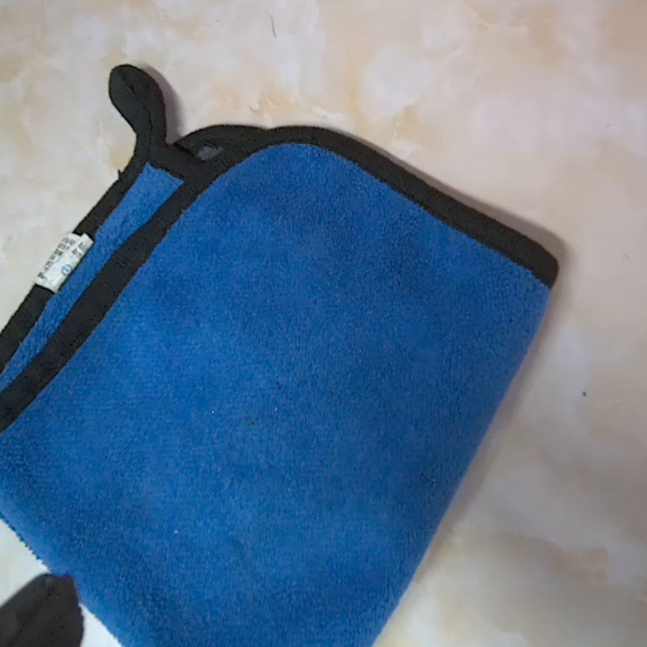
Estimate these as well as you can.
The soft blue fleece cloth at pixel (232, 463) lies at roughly 198 mm from the camera.
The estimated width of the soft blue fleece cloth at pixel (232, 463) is 170 mm.
